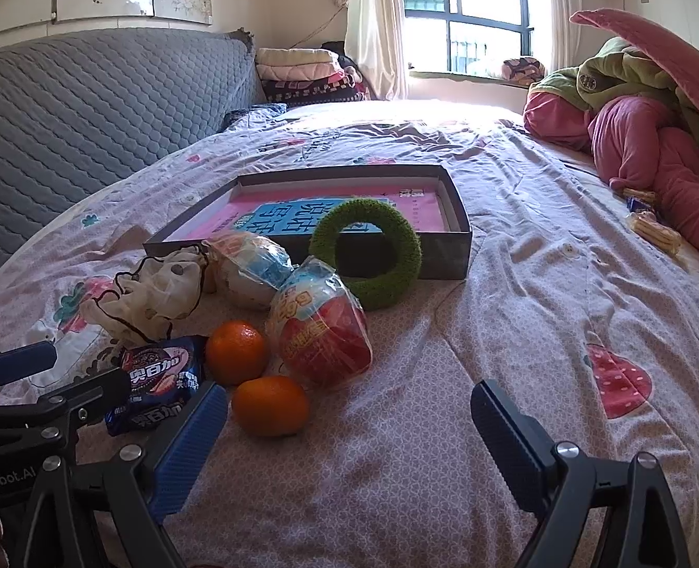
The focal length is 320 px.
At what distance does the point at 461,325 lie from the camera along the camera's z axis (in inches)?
7.64

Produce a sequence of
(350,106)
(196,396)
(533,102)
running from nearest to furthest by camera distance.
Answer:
(196,396) → (533,102) → (350,106)

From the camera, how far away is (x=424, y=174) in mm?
410

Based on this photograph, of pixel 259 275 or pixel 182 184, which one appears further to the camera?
pixel 182 184

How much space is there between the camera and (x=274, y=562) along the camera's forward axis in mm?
94

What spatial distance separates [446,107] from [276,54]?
3.995 feet

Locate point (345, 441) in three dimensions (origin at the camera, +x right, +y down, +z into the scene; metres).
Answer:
(-0.002, 0.075, 0.141)

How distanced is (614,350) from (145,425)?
0.994ft

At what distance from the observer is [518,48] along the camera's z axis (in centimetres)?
247.3

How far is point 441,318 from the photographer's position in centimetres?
20.3

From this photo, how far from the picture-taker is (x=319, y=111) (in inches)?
51.10

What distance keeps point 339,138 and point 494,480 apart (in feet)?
2.42

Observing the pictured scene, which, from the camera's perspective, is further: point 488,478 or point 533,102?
point 533,102

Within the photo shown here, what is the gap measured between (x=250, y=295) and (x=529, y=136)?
0.95 m

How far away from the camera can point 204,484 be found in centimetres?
12.1

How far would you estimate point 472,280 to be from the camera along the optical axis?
0.23 metres

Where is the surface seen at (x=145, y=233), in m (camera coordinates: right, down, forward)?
(-0.277, -0.071, 0.368)

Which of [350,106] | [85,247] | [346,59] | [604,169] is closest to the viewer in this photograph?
[85,247]

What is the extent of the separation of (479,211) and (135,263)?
1.342 ft

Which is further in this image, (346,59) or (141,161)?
(346,59)

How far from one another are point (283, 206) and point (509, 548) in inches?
15.79

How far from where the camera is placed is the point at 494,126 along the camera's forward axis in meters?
0.79

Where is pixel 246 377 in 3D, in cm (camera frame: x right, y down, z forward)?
(-6.0, 5.4, 17.6)
